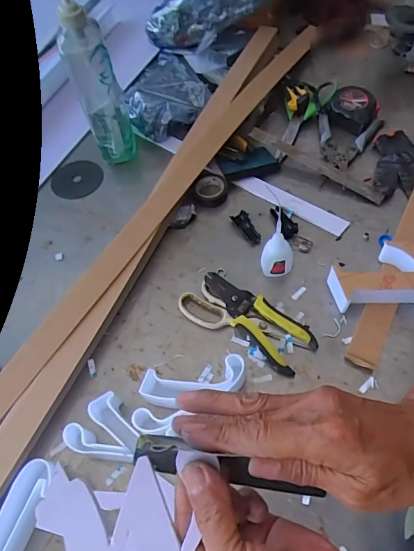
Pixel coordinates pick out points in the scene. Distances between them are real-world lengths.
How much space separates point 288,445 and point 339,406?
0.04m

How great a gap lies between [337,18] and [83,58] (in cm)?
56.7

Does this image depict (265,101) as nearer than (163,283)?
No

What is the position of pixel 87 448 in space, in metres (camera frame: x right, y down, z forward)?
(-0.130, 0.189, 0.463)

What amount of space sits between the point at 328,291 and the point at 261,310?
10.3 cm

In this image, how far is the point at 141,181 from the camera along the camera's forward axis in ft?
2.45

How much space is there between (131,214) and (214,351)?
0.924 feet

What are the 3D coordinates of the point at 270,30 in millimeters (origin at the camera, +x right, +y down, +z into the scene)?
(130, -500, 817)

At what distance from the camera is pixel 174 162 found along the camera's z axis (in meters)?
0.72

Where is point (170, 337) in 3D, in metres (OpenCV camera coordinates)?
(-0.048, 0.083, 0.560)

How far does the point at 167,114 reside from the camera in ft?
2.35

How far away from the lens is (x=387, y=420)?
0.25 meters

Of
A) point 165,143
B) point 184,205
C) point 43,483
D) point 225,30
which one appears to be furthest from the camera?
point 225,30

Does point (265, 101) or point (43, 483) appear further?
point (265, 101)

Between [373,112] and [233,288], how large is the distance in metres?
0.43

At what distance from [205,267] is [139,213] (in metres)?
0.14

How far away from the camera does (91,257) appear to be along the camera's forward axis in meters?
0.64

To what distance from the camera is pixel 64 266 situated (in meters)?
0.64

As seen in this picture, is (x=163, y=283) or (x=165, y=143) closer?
(x=163, y=283)

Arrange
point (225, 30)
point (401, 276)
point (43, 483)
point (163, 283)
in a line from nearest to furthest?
1. point (43, 483)
2. point (401, 276)
3. point (163, 283)
4. point (225, 30)

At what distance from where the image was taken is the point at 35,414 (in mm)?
526

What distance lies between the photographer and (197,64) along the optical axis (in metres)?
0.86

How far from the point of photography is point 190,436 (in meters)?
0.26
